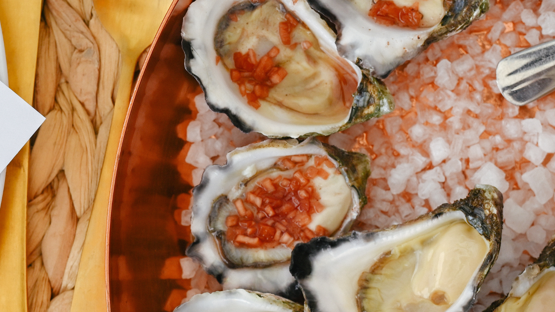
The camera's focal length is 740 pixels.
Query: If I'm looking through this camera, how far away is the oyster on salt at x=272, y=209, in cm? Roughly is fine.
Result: 27 centimetres
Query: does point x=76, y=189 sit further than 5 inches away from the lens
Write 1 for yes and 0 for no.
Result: 1
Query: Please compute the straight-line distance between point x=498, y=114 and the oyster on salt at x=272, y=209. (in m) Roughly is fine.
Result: 0.09 metres
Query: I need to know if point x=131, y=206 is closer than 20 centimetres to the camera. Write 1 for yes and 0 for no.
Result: 0
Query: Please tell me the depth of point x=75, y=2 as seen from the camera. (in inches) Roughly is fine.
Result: 11 inches
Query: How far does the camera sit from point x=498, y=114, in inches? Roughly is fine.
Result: 10 inches
